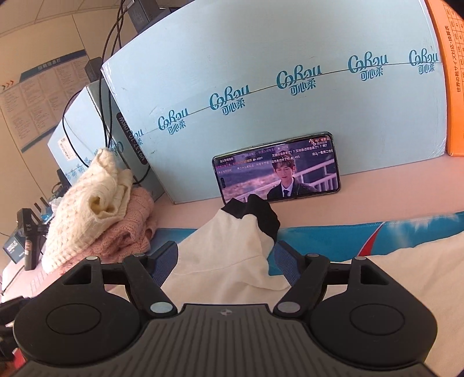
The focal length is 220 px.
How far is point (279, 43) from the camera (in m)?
0.19
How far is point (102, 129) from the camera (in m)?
0.36
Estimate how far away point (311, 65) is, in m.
0.20
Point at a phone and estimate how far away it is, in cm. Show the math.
Position in the image: (295, 168)
Opposite edges: (271, 143), (281, 200)
Size in the image = sqrt((281 - 271)**2 + (200 - 143)**2) = 58 px
Physical size ~ 7.5 cm
Distance from the camera = focal length * physical size / size in the image = 220 * 7.5 / 58 = 28.4 cm
